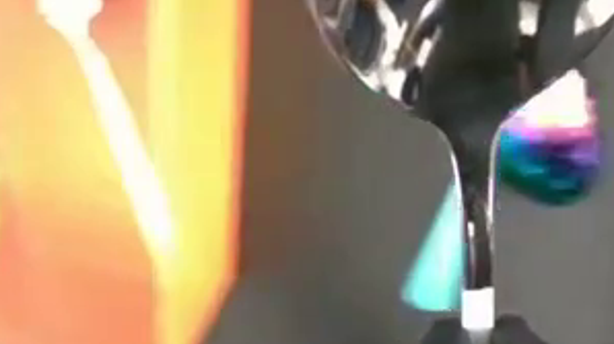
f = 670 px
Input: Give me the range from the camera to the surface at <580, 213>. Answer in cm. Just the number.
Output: 23.3
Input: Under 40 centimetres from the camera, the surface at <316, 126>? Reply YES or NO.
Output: YES
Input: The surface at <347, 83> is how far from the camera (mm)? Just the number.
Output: 250
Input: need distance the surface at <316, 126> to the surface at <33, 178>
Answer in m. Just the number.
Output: 0.137
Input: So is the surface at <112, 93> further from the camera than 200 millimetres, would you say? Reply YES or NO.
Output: YES
